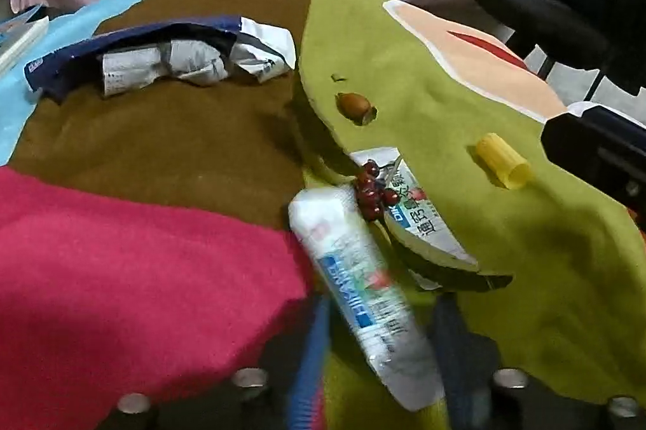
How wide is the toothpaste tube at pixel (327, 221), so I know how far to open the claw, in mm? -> 19 millimeters
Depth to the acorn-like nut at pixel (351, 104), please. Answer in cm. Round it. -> 20 centimeters
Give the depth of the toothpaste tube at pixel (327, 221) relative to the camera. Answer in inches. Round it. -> 5 inches
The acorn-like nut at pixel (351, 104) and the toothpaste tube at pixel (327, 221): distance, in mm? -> 88 millimeters
